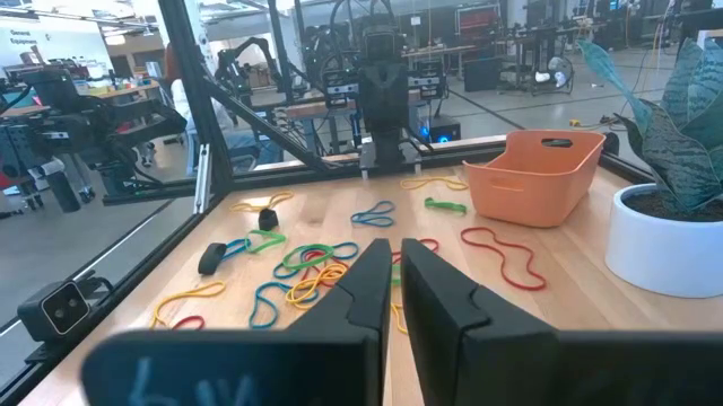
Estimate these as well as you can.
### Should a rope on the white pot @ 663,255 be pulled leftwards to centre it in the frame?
yes

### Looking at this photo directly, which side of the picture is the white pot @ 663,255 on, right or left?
right

